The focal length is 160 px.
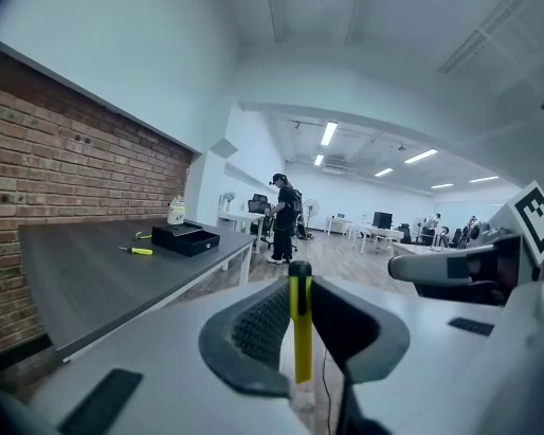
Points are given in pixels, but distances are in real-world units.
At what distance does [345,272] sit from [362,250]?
1719mm

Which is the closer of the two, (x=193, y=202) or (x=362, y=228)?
(x=193, y=202)

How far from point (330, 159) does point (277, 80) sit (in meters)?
3.87

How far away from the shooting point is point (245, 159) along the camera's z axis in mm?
2679

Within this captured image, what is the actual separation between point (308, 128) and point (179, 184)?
340.2 centimetres

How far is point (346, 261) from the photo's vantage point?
10.185 feet

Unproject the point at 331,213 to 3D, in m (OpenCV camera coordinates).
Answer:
(1.941, -0.118, 4.964)

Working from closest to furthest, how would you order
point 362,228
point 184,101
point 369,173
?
point 184,101, point 362,228, point 369,173

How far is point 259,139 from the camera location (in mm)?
3150

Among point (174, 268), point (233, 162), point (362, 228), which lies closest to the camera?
point (174, 268)

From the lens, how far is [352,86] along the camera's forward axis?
1.32m

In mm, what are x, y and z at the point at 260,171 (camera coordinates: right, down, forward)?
(-275, -1060, 3652)

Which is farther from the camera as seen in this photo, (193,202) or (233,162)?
(233,162)

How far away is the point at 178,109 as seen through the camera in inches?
42.43

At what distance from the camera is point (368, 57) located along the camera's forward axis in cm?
121.1

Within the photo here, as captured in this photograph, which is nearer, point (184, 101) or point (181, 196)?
point (184, 101)

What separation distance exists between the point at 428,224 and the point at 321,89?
6214 millimetres

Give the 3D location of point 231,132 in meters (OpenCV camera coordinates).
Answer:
(-0.475, -0.925, 1.625)

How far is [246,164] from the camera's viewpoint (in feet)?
9.09

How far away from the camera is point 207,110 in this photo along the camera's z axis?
1.43 metres

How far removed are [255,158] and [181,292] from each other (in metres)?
3.03

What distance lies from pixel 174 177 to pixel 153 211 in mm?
374

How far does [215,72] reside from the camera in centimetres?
127.2
